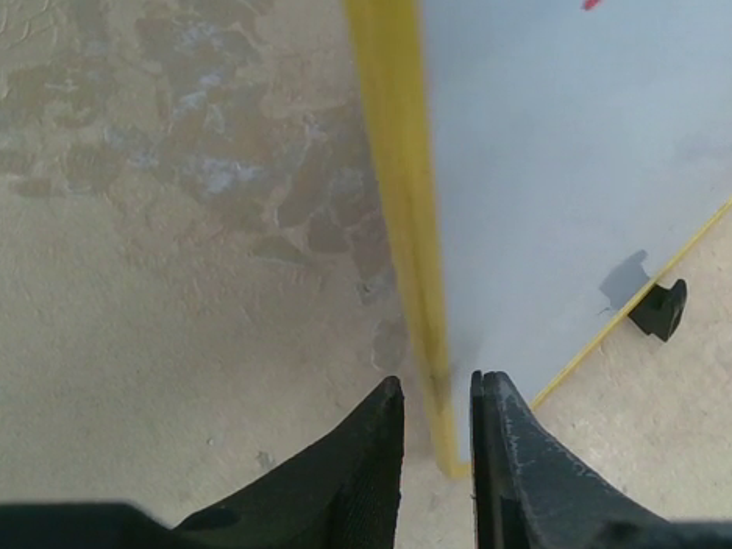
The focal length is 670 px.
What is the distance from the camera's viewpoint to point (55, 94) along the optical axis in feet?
0.857

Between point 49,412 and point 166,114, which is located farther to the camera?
point 166,114

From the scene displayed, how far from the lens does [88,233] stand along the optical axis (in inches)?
9.98

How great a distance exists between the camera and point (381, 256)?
0.272m

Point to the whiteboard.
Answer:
(562, 175)

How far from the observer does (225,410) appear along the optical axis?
250 mm

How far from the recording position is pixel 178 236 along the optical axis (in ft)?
0.849

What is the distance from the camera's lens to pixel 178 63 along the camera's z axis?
272 mm

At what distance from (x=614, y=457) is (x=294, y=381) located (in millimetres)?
138

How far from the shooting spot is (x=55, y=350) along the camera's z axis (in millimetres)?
244

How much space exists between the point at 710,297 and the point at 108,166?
26.3 centimetres

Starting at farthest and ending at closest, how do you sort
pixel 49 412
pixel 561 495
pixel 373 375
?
pixel 373 375 > pixel 49 412 > pixel 561 495

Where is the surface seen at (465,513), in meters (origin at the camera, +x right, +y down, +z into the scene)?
(0.039, 0.093, 0.256)

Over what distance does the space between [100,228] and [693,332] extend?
0.251m

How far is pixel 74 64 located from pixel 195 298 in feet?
0.318

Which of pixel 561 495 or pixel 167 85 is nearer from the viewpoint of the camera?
pixel 561 495

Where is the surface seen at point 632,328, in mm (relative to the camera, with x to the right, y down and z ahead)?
(120, 24, 286)

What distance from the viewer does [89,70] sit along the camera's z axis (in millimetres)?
265
